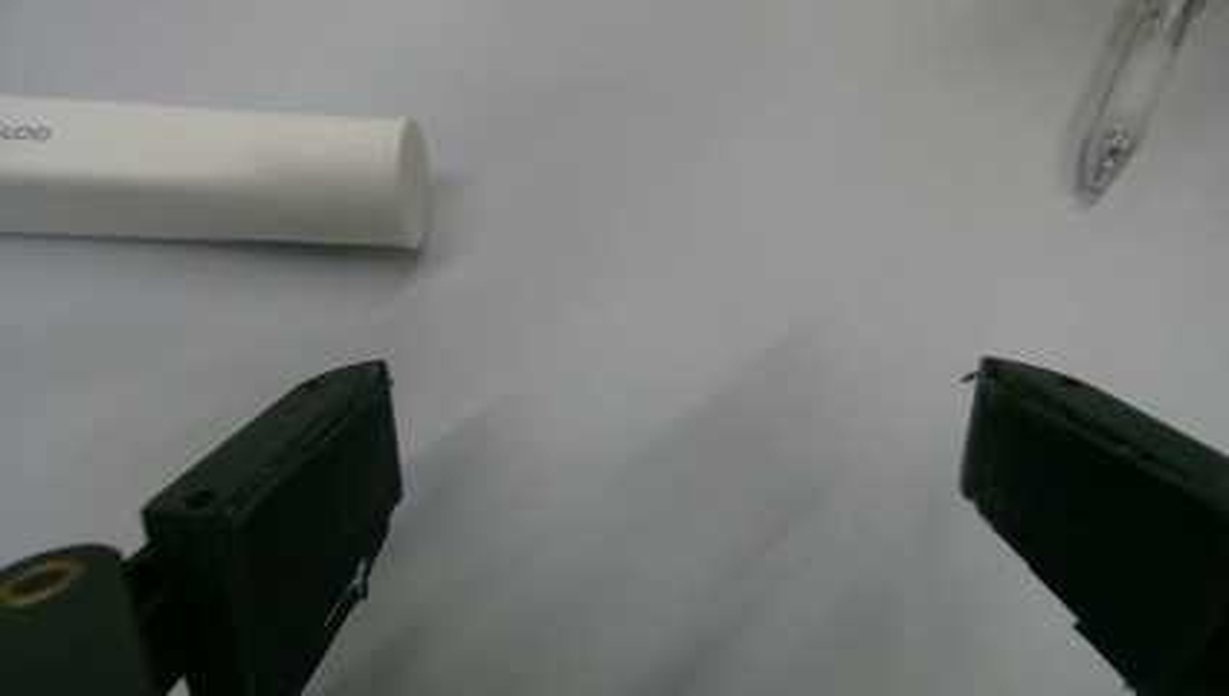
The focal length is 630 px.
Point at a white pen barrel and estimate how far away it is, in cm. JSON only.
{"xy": [117, 169], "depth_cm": 11.0}
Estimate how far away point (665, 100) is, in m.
0.156
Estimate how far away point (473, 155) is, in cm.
14.4
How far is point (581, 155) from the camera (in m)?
0.147
